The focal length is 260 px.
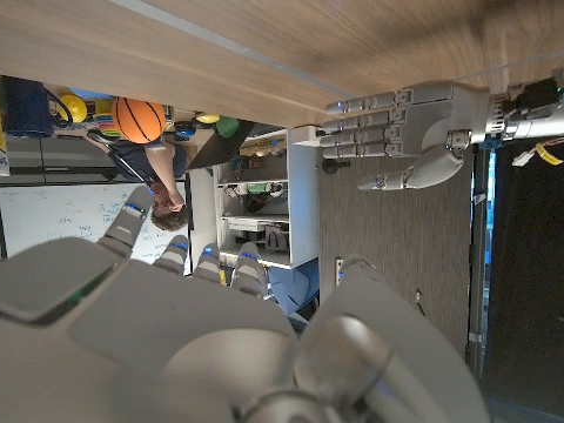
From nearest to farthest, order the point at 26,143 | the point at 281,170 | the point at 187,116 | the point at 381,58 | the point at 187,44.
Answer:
the point at 187,44 → the point at 381,58 → the point at 187,116 → the point at 26,143 → the point at 281,170

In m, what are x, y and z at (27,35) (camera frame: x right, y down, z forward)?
(-0.283, -0.180, 0.268)

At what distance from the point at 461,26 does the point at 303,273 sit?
1.719m

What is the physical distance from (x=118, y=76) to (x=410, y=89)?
1.388 ft

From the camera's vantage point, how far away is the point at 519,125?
31.7cm

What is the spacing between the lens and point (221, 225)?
247.5cm

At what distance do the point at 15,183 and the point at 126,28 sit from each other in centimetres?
158.9

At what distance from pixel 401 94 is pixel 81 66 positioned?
437 mm

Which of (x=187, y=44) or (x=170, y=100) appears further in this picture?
(x=170, y=100)

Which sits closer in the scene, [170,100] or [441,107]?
[441,107]

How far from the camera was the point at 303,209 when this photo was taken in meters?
1.902

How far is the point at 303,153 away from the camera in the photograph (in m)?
1.841

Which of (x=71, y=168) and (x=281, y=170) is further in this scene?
(x=281, y=170)

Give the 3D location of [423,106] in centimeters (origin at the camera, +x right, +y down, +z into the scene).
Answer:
(17.8, -12.4, 35.4)

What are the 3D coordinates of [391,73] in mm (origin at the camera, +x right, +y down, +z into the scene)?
(189, -223, 482)

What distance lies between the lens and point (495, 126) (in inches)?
13.13

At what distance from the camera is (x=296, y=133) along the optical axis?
2.873 ft

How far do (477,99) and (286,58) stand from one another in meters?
0.246

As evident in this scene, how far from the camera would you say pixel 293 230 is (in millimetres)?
1845

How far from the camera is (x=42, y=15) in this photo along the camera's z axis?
9.53 inches

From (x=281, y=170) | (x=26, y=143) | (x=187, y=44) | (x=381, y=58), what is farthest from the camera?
(x=281, y=170)

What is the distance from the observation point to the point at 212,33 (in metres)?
0.306

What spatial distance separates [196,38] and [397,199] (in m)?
1.432
